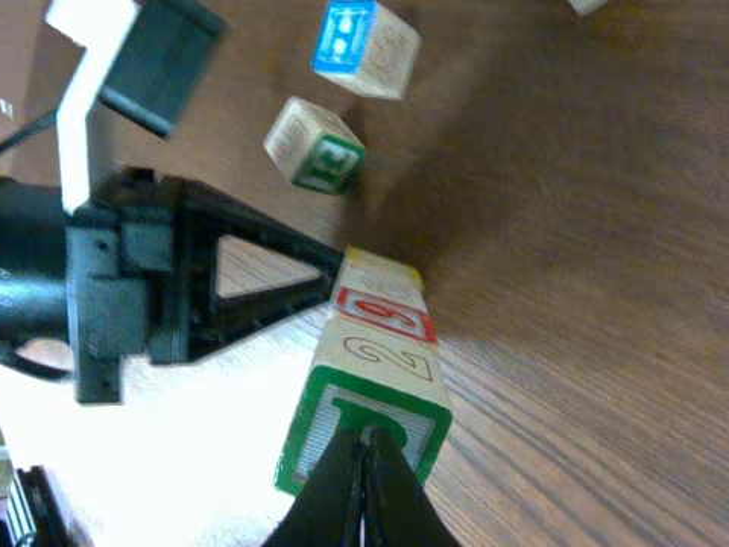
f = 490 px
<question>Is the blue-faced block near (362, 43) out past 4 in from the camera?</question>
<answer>yes</answer>
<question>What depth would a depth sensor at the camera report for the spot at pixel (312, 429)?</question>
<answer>3.9 in</answer>
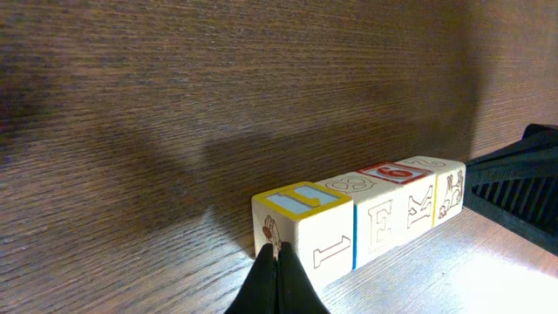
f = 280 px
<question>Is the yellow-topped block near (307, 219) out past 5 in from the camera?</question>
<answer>no</answer>
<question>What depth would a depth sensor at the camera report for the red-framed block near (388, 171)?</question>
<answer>5.8 in</answer>
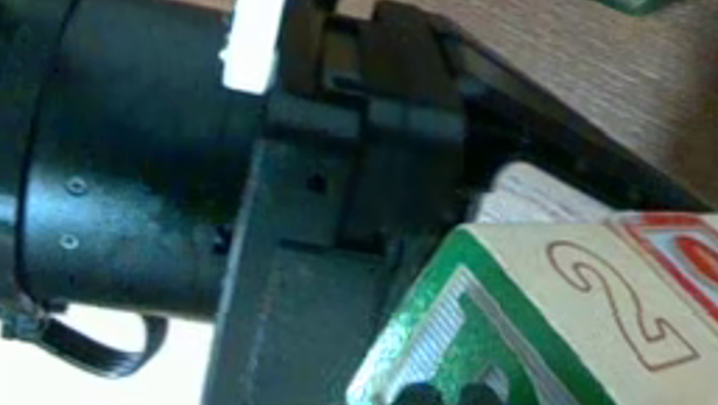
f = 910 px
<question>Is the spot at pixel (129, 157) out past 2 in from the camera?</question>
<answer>yes</answer>
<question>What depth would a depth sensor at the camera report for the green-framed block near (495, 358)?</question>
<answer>4.0 in</answer>
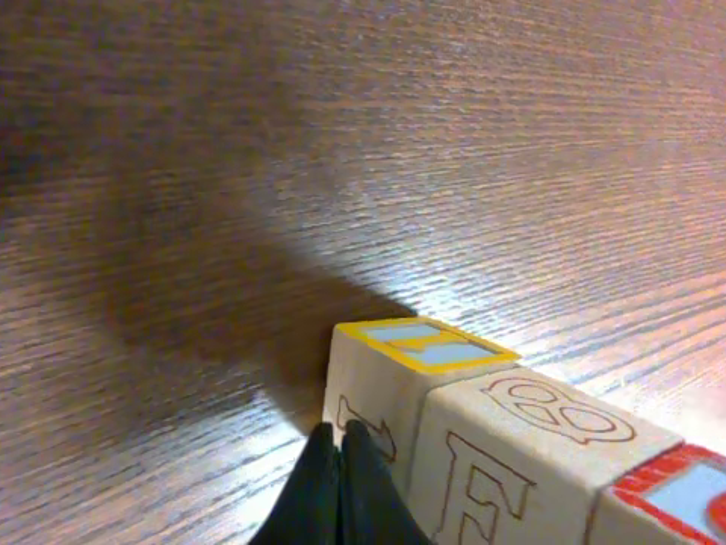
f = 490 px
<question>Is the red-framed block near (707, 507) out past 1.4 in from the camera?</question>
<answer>yes</answer>
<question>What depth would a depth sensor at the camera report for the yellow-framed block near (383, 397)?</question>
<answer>3.7 in</answer>
